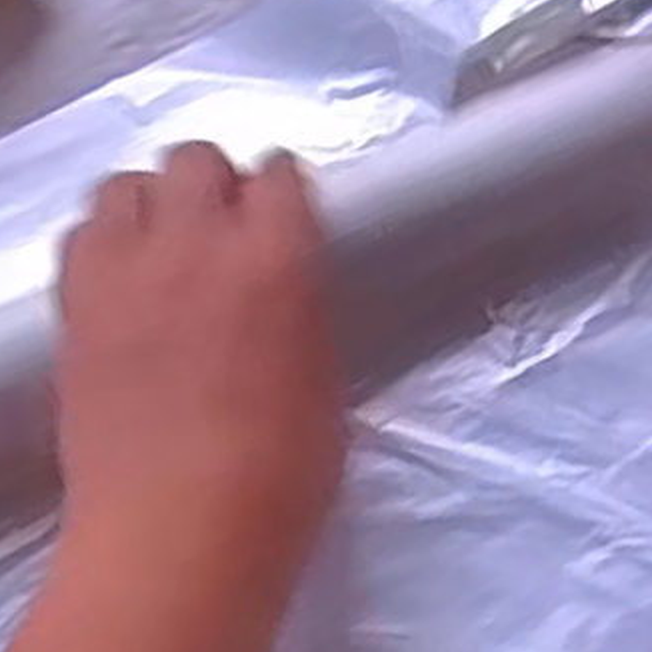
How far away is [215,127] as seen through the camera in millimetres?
442

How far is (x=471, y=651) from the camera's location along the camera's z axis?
1.231ft

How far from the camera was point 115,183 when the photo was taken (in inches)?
14.50

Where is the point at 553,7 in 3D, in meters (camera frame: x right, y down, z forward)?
(0.074, -0.104, 0.440)

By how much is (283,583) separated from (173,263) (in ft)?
0.28

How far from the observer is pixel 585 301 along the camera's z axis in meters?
0.41

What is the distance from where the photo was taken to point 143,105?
17.67 inches

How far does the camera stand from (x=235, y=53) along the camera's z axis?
0.45m

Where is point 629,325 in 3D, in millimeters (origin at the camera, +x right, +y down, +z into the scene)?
(89, 0, 401)

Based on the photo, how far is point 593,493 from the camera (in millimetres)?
384

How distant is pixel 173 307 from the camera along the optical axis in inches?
13.41

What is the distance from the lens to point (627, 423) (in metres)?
0.39

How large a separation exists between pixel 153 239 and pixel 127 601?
0.10 meters

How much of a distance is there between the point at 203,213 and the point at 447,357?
8.9 centimetres

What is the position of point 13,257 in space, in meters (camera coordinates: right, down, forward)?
(-0.095, -0.022, 0.435)
